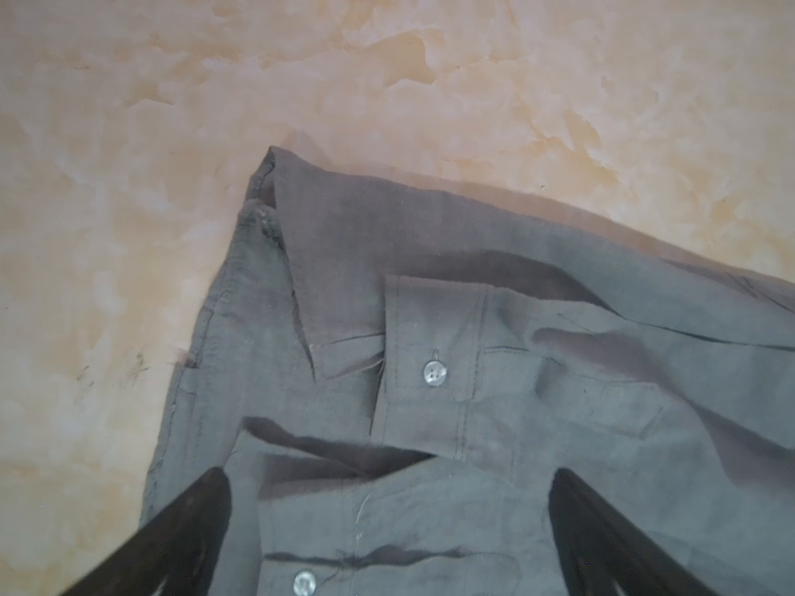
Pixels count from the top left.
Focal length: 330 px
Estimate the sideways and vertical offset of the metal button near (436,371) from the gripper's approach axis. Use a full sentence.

The in-plane displacement from the gripper axis to the metal button near (436,371) amounts to 28 millimeters to the right and 22 millimeters down.

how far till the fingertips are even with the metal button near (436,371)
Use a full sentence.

The forward offset of the metal button near (436,371) from the gripper's fingertips along the gripper's axis is 78 millimeters.

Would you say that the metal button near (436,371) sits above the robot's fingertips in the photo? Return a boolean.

True.

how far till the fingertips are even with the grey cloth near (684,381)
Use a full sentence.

The forward offset of the grey cloth near (684,381) from the gripper's fingertips along the gripper's axis is 90 millimeters.

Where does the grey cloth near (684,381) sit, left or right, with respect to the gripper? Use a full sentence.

For alignment with the grey cloth near (684,381), the direction of travel is right.

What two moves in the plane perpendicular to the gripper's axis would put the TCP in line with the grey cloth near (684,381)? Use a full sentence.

Aligning the claw with the grey cloth near (684,381) in gripper coordinates takes 177 millimeters to the right and 40 millimeters down.

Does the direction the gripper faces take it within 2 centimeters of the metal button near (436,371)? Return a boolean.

False

